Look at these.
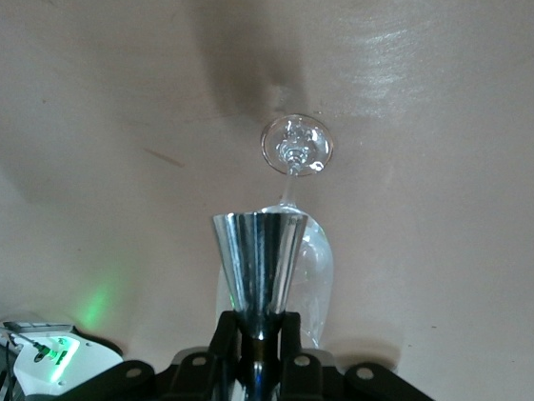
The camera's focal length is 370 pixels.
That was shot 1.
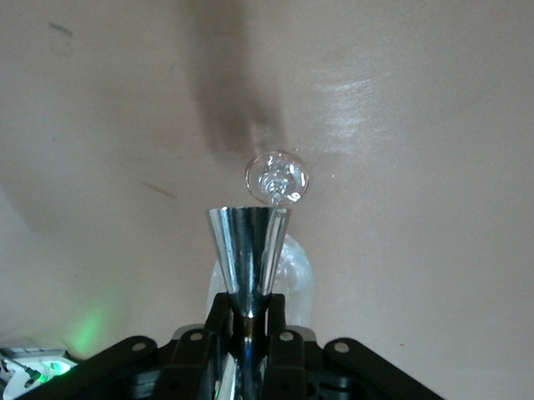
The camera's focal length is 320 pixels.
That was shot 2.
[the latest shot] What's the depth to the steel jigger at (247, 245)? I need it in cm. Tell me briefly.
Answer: Close to 13.4 centimeters.
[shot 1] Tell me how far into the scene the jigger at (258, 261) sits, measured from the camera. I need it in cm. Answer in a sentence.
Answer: It's 13.5 centimeters away.
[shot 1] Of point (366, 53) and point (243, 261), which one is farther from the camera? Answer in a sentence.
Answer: Point (366, 53) is deeper.
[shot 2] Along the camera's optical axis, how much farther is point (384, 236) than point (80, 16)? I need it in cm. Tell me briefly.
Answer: 11.9 centimeters farther.
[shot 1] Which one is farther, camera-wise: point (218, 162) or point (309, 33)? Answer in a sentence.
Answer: Point (218, 162) is more distant.
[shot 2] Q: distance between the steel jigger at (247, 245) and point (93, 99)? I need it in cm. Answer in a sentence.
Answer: They're about 27.1 centimeters apart.
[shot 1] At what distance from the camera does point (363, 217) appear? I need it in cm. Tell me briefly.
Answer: Roughly 40.5 centimeters from the viewpoint.
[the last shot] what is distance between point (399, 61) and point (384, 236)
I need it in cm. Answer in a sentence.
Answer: The distance is about 20.1 centimeters.
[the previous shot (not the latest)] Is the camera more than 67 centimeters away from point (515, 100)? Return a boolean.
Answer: False
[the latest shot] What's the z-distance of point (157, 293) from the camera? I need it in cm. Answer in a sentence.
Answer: The camera is 50.5 centimeters from point (157, 293).
